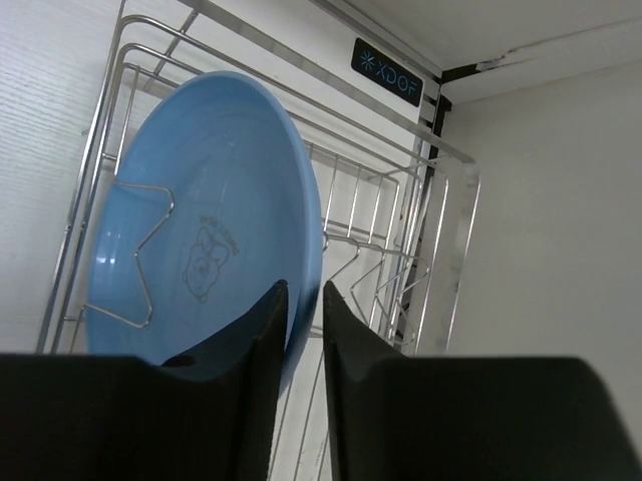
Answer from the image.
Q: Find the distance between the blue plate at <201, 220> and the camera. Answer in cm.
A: 20.8 cm.
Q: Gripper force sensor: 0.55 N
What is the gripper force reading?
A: 0.55 N
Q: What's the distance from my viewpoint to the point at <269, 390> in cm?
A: 9.3 cm.
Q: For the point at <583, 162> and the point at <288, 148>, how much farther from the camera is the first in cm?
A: 24.6 cm.
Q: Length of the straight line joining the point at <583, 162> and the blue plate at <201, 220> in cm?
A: 39.4 cm.
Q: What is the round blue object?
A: A plate.
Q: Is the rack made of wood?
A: No, the rack is made of metal wire.
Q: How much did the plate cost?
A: Can't tell from the photo.
